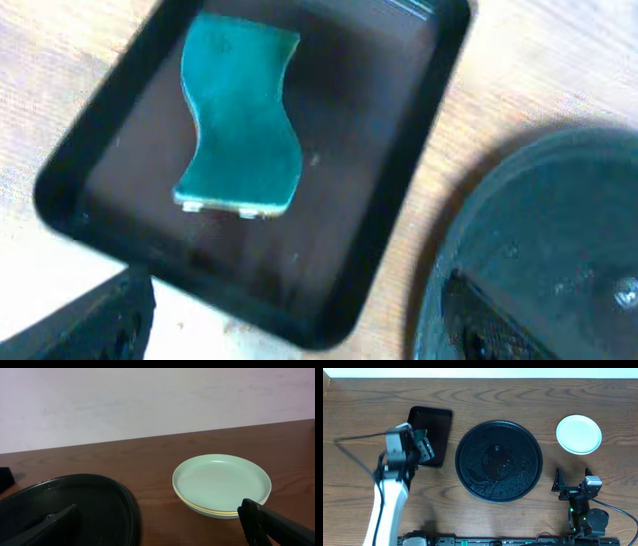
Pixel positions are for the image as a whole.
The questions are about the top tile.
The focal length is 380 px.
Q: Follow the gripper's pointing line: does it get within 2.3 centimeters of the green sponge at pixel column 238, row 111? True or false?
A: False.
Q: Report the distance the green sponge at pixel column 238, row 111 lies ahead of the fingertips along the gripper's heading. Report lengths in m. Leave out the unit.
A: 0.15
